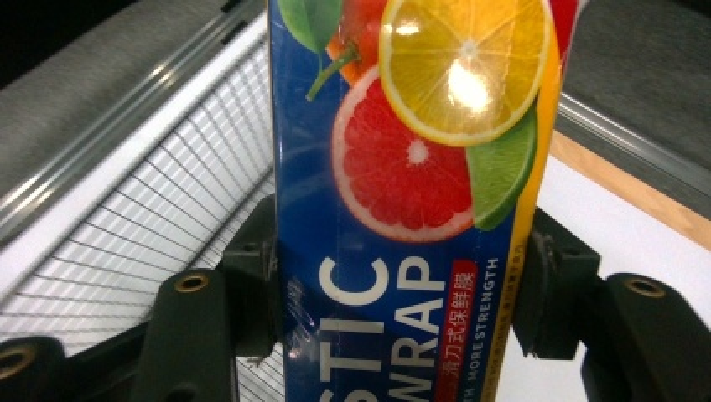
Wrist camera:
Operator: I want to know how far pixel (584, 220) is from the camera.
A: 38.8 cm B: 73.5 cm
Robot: A: 38.8 cm
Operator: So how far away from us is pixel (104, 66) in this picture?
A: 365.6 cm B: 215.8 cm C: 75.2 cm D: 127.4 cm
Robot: D: 127.4 cm
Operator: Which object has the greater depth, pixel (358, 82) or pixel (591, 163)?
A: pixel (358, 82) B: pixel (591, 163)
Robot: B: pixel (591, 163)
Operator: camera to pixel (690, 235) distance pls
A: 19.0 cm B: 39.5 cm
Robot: B: 39.5 cm
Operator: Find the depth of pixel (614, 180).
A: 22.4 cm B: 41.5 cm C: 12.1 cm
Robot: B: 41.5 cm
